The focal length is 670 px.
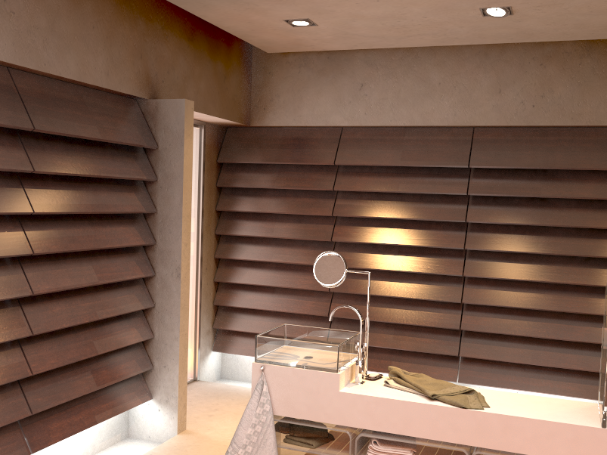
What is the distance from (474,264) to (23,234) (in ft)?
9.58

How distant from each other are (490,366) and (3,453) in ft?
10.2

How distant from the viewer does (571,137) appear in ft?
14.6

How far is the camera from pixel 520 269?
4.53 meters

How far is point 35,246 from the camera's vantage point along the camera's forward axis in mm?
3157

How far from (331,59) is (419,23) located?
118 centimetres

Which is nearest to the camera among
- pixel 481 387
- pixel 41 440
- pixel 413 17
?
pixel 41 440

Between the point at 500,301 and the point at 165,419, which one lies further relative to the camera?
the point at 500,301

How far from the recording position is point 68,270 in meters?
3.41

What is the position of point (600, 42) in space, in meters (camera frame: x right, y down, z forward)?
(1.94, -1.20, 4.35)

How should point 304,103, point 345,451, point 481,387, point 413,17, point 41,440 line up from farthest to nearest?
1. point 304,103
2. point 481,387
3. point 413,17
4. point 41,440
5. point 345,451

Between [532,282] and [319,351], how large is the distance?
2.20 m

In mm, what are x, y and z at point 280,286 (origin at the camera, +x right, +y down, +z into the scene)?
(-180, 458, 5161)

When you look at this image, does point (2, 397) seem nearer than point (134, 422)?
Yes

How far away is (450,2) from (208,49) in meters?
1.82

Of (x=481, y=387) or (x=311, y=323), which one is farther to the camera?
(x=311, y=323)

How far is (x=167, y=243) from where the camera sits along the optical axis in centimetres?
402

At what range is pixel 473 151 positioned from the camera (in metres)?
4.65

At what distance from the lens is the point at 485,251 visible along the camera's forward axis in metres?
4.67

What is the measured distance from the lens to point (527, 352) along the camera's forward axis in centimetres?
452

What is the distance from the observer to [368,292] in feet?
10.5

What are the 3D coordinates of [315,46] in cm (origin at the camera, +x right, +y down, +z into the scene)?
(9, -125, 467)

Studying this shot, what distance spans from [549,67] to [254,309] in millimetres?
2807
